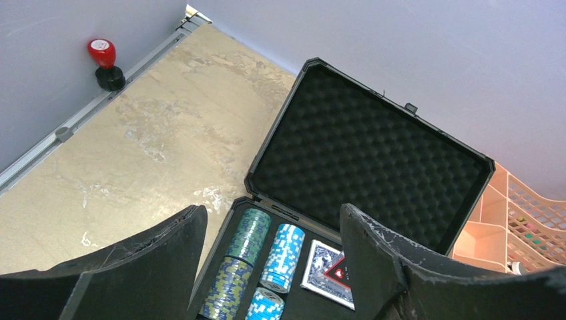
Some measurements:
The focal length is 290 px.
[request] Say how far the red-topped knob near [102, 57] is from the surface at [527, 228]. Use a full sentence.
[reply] The Euclidean distance from the red-topped knob near [102, 57] to the surface at [527, 228] measures 84.7 cm.
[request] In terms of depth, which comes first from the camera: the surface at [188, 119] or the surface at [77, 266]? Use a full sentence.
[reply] Of the surface at [188, 119] and the surface at [77, 266], nearest the camera position is the surface at [77, 266].
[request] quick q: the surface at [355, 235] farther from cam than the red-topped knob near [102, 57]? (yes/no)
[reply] No
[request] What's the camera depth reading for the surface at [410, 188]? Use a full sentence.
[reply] In camera coordinates, the surface at [410, 188] has a depth of 44.5 cm.
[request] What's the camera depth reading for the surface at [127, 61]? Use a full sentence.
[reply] From the lens, the surface at [127, 61] is about 50.3 cm away.
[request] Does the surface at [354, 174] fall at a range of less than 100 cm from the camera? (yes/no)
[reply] Yes
